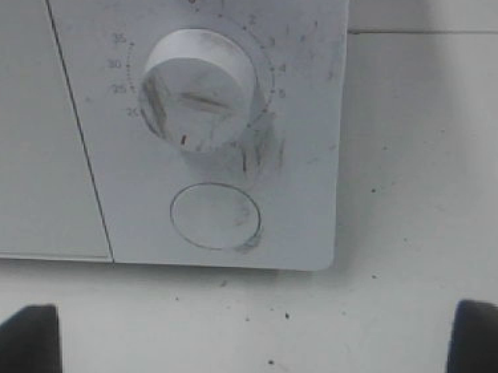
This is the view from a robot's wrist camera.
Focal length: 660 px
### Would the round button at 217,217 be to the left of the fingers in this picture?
yes

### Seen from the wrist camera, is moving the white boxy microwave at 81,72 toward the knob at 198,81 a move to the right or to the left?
right

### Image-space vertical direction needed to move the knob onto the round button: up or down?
down

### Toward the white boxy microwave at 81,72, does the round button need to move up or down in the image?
up

